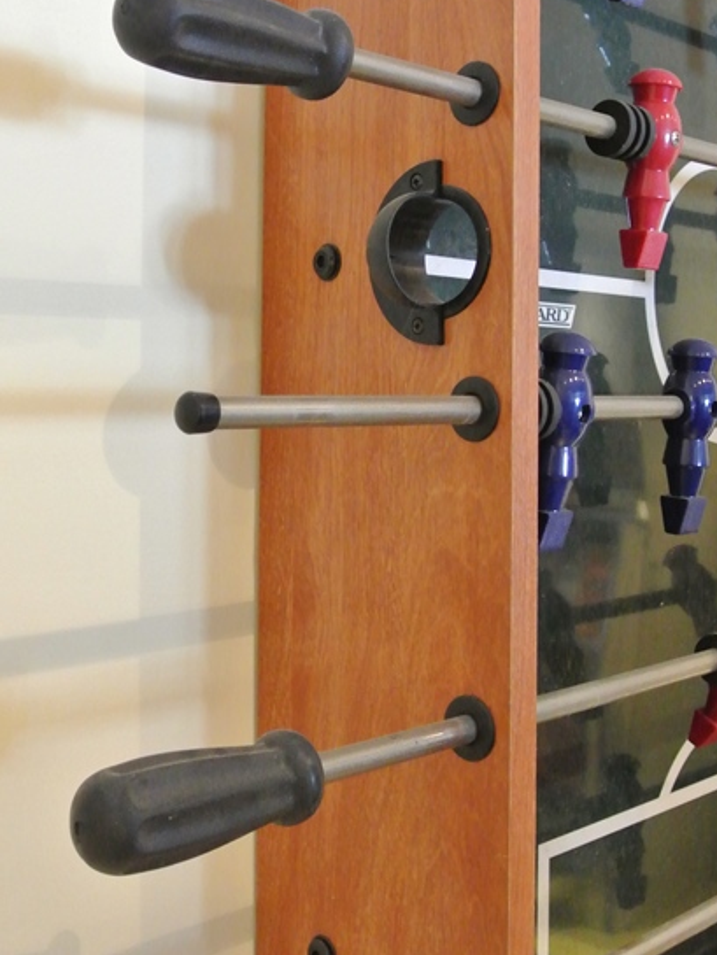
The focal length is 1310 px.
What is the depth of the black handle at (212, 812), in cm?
50.1
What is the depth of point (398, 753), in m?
0.574
